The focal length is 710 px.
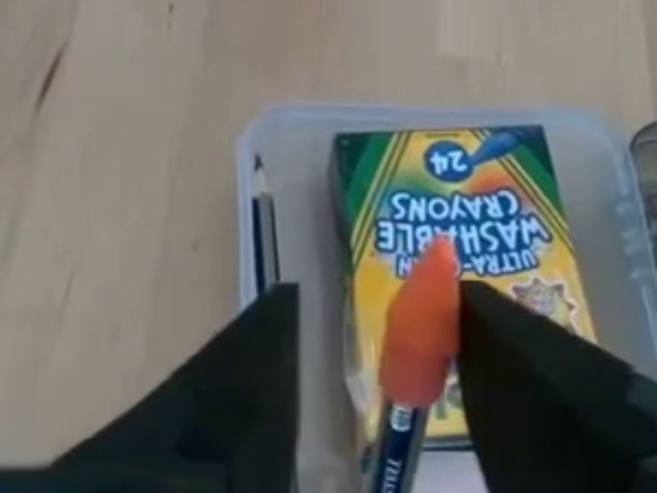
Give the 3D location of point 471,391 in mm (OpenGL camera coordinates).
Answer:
(21, -21, -103)

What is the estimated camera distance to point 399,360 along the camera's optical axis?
0.349 feet

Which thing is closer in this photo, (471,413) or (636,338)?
(471,413)

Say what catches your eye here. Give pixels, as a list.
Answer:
- pencil (393, 443)

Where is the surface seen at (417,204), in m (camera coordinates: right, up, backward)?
(0.028, 0.013, -0.224)

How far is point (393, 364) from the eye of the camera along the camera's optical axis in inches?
4.23

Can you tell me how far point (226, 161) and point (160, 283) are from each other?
5.1 centimetres

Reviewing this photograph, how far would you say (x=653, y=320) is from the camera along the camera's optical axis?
0.755ft

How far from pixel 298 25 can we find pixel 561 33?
114 mm

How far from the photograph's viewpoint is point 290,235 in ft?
0.824

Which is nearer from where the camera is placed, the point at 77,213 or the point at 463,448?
the point at 463,448

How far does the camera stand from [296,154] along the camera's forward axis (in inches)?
10.30

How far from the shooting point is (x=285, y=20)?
0.279 meters

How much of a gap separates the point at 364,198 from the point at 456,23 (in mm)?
112

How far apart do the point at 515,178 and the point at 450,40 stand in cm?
8.6

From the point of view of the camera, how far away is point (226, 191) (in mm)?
252

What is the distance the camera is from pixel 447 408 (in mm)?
204

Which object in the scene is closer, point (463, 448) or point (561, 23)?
point (463, 448)
